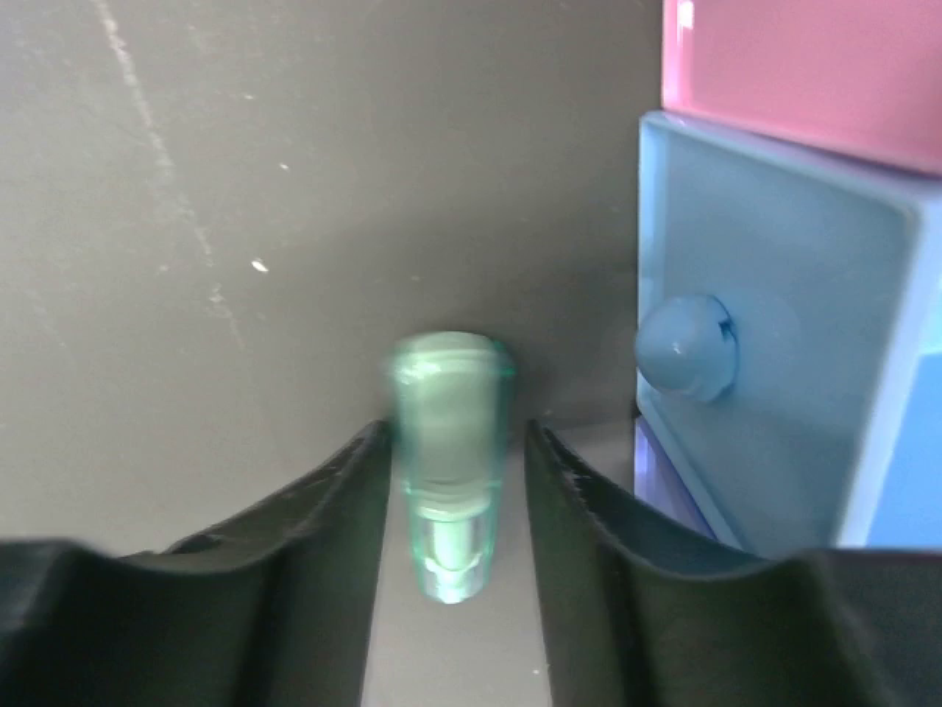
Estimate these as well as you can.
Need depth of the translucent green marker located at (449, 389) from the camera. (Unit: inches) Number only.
5.3
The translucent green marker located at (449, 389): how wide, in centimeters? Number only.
2.6
